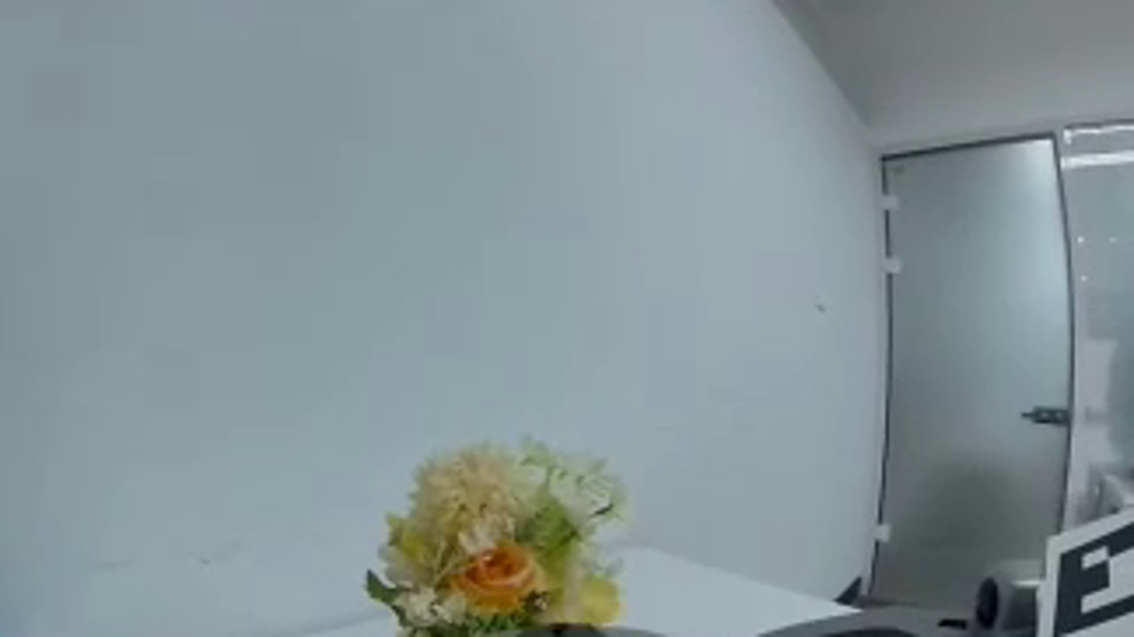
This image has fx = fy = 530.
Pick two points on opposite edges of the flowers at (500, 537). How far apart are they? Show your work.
Physical size ≈ 13.0 cm
Edge pixels: (379, 552), (626, 523)
Size in pixels = √((626 − 379)² + (552 − 523)²) = 249 px
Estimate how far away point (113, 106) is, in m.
0.46
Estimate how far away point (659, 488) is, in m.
1.03
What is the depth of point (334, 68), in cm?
61.9
